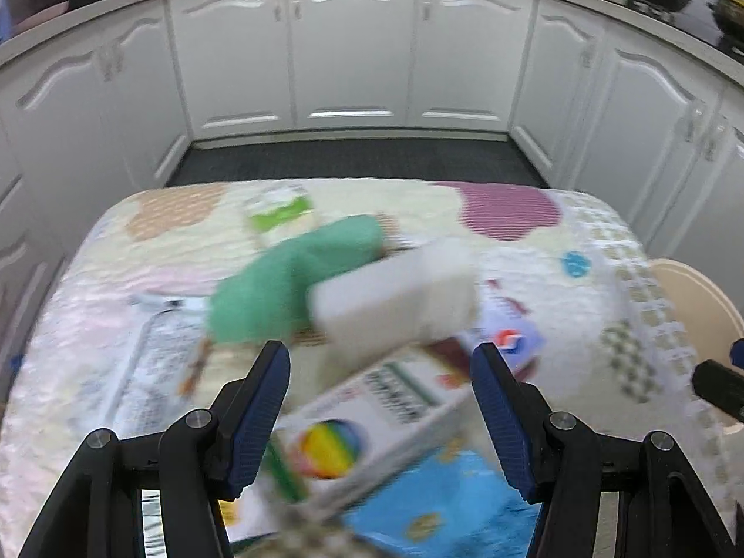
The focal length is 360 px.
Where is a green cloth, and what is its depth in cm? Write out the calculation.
Location: (291, 285)
Endpoints: (276, 243), (310, 312)
Apparent size = √((310 - 276)² + (312 - 243)²) = 77 px
Real size ≈ 4.9 cm
Distance from the camera = focal length × real size / apparent size = 360 × 4.9 / 77 = 22.9 cm
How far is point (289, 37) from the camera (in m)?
1.100
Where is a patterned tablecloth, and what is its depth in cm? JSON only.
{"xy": [508, 255], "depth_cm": 29.4}
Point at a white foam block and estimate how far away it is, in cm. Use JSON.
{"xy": [394, 299], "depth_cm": 18.0}
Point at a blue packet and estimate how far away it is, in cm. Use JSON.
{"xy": [444, 520], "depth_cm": 13.9}
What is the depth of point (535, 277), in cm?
27.8
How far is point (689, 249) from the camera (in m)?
0.596
